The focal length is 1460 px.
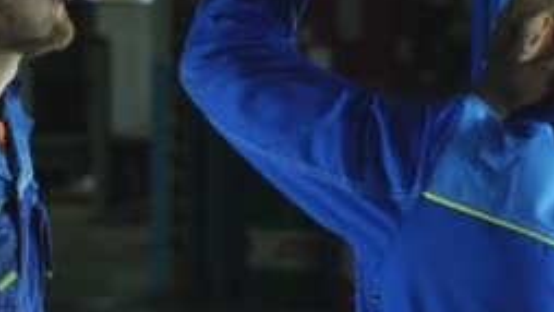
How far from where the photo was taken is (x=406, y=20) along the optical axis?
9404 millimetres

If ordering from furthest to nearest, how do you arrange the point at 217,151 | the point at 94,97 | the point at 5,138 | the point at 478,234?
the point at 94,97, the point at 217,151, the point at 5,138, the point at 478,234

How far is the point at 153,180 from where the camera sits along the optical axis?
8.59 metres

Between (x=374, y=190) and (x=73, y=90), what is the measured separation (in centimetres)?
1301

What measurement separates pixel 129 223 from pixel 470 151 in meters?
11.1

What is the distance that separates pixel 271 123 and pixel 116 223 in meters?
11.0

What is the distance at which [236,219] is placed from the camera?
339 inches

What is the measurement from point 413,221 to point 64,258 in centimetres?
888

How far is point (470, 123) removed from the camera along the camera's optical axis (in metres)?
1.54

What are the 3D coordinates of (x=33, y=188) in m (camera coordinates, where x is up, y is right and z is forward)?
(-0.04, -0.33, 1.95)

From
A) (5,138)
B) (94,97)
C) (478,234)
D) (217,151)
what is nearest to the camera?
(478,234)

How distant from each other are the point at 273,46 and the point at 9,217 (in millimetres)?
437

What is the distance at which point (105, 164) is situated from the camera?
12862mm

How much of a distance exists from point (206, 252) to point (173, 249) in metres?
0.19

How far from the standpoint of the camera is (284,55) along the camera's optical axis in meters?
1.64

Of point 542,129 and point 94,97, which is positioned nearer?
point 542,129

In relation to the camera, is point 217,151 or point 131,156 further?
point 131,156

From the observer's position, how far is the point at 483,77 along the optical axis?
1.72 meters

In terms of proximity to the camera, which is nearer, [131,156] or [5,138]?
[5,138]

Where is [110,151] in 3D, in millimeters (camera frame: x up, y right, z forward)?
(39, -1479, 12879)

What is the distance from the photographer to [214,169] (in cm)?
853

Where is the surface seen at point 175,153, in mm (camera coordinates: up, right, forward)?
(13, -593, 8500)

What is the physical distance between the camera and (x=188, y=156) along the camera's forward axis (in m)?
8.53
